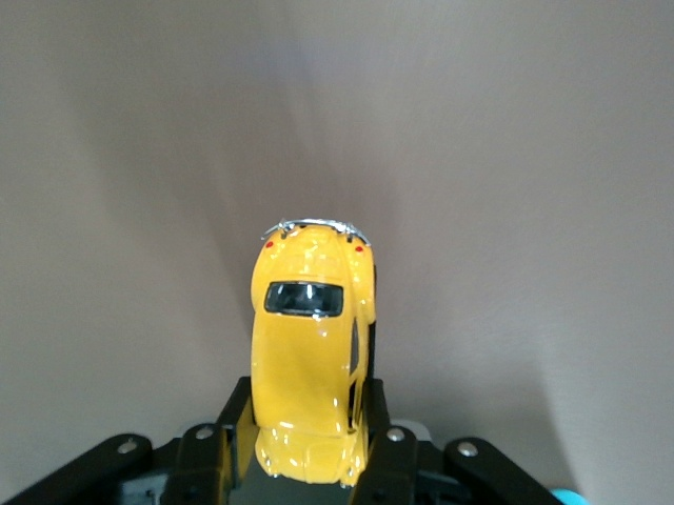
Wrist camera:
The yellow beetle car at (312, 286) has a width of forty-two millimetres.
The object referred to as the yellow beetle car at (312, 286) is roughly ninety-five millimetres long.
